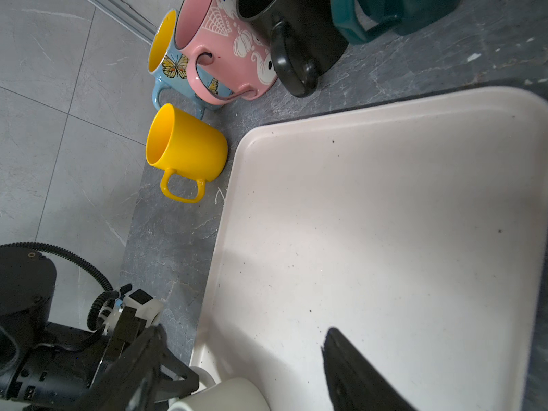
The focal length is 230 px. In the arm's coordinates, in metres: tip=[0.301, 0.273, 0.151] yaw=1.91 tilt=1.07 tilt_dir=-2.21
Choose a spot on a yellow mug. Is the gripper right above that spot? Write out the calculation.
Yellow mug: pixel (187, 146)
Where the gripper would land: (359, 315)
Gap right in the picture ≈ -0.156 m
Gap up in the picture ≈ 0.186 m
Picture right, in the arm's axes = (cos(yaw), sin(yaw)) = (cos(1.91), sin(1.91)) = (-0.333, 0.943)
Picture up, in the arm's axes = (-sin(yaw), cos(yaw)) = (-0.943, -0.333)
Move = gap right * picture right + gap up * picture up = -0.156 * (-0.333, 0.943) + 0.186 * (-0.943, -0.333) = (-0.123, -0.209) m
Goal = tip + move = (0.301, 0.273) + (-0.123, -0.209) = (0.178, 0.064) m
Length of the move = sqrt((-0.123)^2 + (-0.209)^2) = 0.243 m
Lined up (within 0.02 m)? 0.243 >= 0.02, so no
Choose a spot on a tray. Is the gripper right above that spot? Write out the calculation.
Tray: pixel (385, 219)
Where the gripper would land: (359, 315)
Gap right in the picture ≈ 0.032 m
Gap up in the picture ≈ 0.068 m
Picture right, in the arm's axes = (cos(yaw), sin(yaw)) = (cos(1.91), sin(1.91)) = (-0.333, 0.943)
Picture up, in the arm's axes = (-sin(yaw), cos(yaw)) = (-0.943, -0.333)
Move = gap right * picture right + gap up * picture up = 0.032 * (-0.333, 0.943) + 0.068 * (-0.943, -0.333) = (-0.075, 0.008) m
Goal = tip + move = (0.301, 0.273) + (-0.075, 0.008) = (0.226, 0.281) m
Length of the move = sqrt((-0.075)^2 + 0.008^2) = 0.075 m
Lined up (within 0.02 m)? 0.075 >= 0.02, so no
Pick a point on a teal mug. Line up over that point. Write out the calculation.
Teal mug: pixel (404, 16)
Where the gripper would land: (359, 315)
Gap right in the picture ≈ 0.080 m
Gap up in the picture ≈ 0.203 m
Picture right, in the arm's axes = (cos(yaw), sin(yaw)) = (cos(1.91), sin(1.91)) = (-0.333, 0.943)
Picture up, in the arm's axes = (-sin(yaw), cos(yaw)) = (-0.943, -0.333)
Move = gap right * picture right + gap up * picture up = 0.080 * (-0.333, 0.943) + 0.203 * (-0.943, -0.333) = (-0.218, 0.008) m
Goal = tip + move = (0.301, 0.273) + (-0.218, 0.008) = (0.083, 0.281) m
Length of the move = sqrt((-0.218)^2 + 0.008^2) = 0.218 m
Lined up already (within 0.02 m)? 0.218 >= 0.02, so no
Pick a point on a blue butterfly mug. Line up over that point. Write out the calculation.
Blue butterfly mug: pixel (166, 63)
Where the gripper would land: (359, 315)
Gap right in the picture ≈ -0.158 m
Gap up in the picture ≈ 0.290 m
Picture right, in the arm's axes = (cos(yaw), sin(yaw)) = (cos(1.91), sin(1.91)) = (-0.333, 0.943)
Picture up, in the arm's axes = (-sin(yaw), cos(yaw)) = (-0.943, -0.333)
Move = gap right * picture right + gap up * picture up = -0.158 * (-0.333, 0.943) + 0.290 * (-0.943, -0.333) = (-0.221, -0.246) m
Goal = tip + move = (0.301, 0.273) + (-0.221, -0.246) = (0.080, 0.027) m
Length of the move = sqrt((-0.221)^2 + (-0.246)^2) = 0.331 m
Lined up already (within 0.02 m)? 0.331 >= 0.02, so no
